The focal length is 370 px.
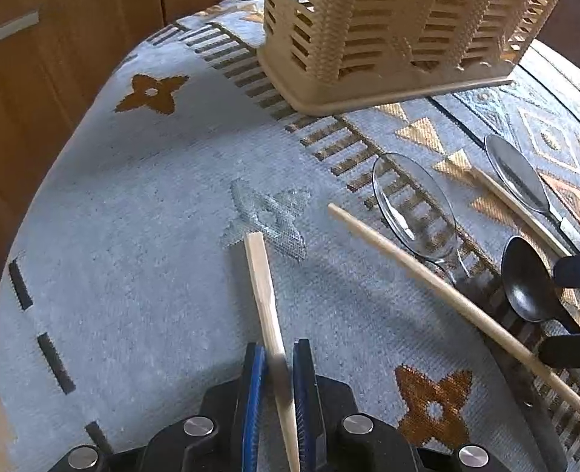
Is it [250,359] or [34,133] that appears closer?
[250,359]

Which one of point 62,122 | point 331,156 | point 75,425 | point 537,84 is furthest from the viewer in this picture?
point 62,122

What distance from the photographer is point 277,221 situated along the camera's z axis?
0.153m

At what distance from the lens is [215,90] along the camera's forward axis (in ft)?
0.613

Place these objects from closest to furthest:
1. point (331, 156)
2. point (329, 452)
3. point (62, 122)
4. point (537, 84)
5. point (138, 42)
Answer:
point (329, 452) → point (331, 156) → point (537, 84) → point (138, 42) → point (62, 122)

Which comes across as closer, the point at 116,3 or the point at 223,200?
the point at 223,200

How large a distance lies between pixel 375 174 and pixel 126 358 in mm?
131

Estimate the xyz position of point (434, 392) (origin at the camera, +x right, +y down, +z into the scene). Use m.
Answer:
(0.055, 0.059, 0.125)

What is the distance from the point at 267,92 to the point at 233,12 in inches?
3.97

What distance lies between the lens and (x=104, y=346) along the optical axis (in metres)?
0.122

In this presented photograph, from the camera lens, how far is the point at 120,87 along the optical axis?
7.31 inches

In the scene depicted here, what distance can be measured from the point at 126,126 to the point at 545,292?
217mm

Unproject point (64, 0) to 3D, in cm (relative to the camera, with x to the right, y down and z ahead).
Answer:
(-17.6, -19.3, 21.2)

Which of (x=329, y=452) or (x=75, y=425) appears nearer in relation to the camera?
(x=329, y=452)

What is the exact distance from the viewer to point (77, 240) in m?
0.141

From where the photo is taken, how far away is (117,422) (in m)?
0.110

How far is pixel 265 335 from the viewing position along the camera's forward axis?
129mm

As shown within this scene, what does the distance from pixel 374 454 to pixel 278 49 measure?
18.1 cm

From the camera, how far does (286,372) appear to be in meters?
0.123

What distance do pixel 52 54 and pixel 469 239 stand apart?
1.121 feet

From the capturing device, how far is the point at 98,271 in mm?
135

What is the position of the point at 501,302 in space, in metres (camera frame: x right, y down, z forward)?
(0.094, 0.028, 0.145)
